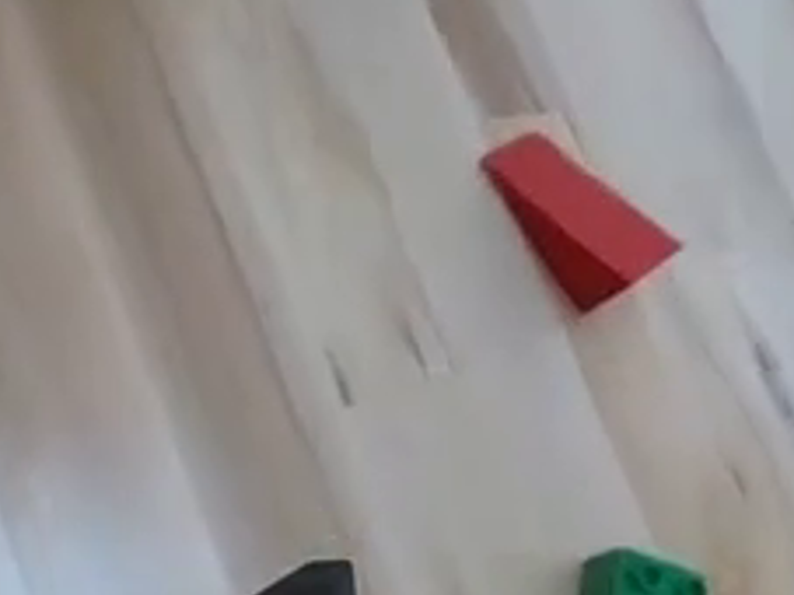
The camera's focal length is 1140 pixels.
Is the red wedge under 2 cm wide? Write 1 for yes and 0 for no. 0
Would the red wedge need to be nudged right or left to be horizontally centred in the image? left
